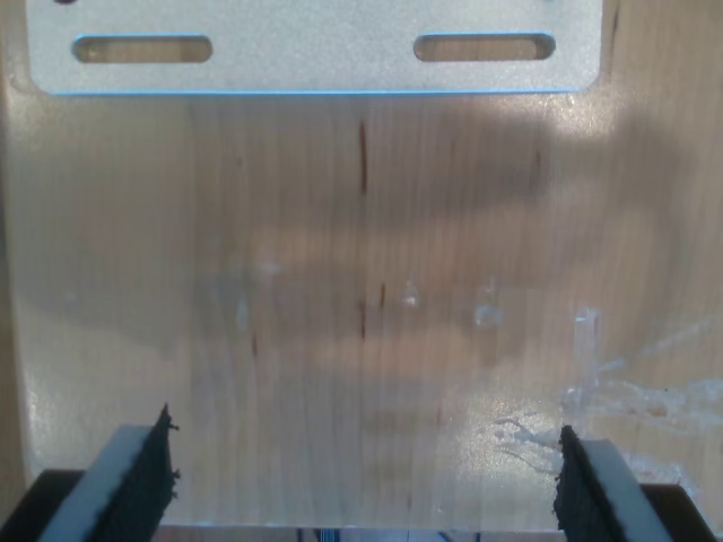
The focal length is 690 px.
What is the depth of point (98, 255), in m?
0.16
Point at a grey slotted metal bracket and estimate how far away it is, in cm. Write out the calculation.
Pixel: (311, 51)
Edges: (27, 47), (600, 47)
Apparent span = 600 - 27 = 573 px
True span ≈ 12.2 cm
Depth = focal length × true span / apparent span = 690 × 12.2 / 573 = 14.7 cm
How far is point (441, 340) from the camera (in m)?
0.16
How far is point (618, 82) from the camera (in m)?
0.15
